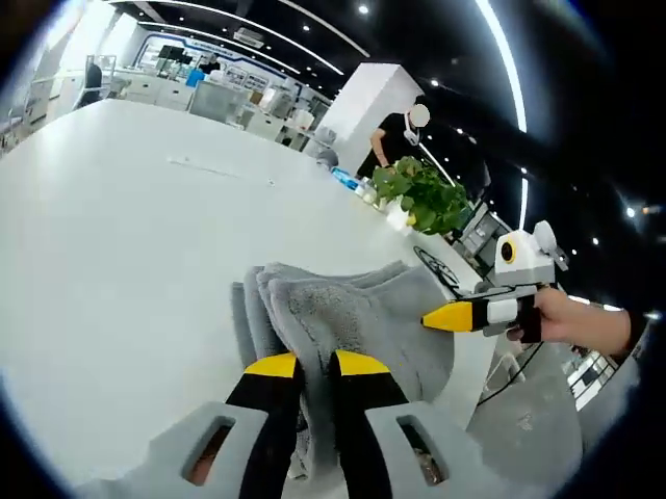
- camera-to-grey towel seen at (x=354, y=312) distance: 0.14 m
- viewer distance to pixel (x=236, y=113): 1.92 m
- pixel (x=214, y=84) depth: 1.53 m
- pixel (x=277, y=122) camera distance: 2.32 m
